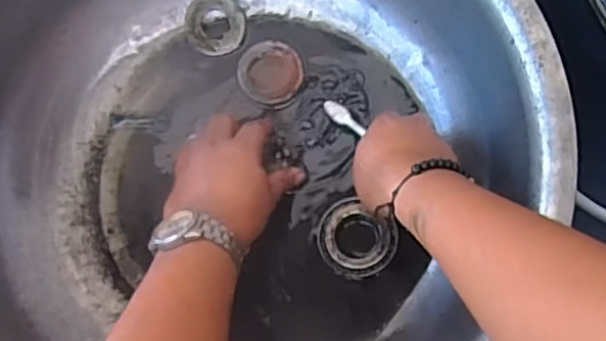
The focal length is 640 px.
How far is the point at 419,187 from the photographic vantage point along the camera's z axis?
1.415ft

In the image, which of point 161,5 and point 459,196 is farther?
point 161,5

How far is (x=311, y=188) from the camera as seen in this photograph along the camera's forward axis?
23.62 inches

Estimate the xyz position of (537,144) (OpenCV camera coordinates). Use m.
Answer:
(0.174, -0.019, 0.464)

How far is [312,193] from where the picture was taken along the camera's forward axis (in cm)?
59.9

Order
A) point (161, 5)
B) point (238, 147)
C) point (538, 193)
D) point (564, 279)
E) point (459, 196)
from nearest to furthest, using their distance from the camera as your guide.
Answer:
1. point (564, 279)
2. point (459, 196)
3. point (538, 193)
4. point (238, 147)
5. point (161, 5)

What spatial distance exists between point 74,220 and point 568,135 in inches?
16.93

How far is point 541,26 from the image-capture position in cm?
47.2

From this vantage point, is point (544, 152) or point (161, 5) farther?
point (161, 5)

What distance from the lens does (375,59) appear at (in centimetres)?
62.3

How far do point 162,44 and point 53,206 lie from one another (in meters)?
0.183

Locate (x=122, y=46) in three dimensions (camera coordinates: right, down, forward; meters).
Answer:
(-0.167, -0.114, 0.637)

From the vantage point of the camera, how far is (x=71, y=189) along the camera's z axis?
608mm

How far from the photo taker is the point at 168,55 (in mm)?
640

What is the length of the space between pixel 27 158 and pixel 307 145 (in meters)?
0.249

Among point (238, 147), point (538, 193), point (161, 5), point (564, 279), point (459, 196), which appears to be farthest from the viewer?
point (161, 5)

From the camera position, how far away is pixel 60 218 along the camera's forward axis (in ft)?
1.961

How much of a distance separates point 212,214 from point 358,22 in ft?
0.796

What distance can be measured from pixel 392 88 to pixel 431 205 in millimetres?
219

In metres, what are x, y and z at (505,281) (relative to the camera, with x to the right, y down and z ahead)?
(0.115, 0.063, 0.350)

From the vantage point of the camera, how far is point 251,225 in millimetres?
519

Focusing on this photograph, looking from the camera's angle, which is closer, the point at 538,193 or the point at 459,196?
the point at 459,196

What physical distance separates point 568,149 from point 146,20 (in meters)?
0.404
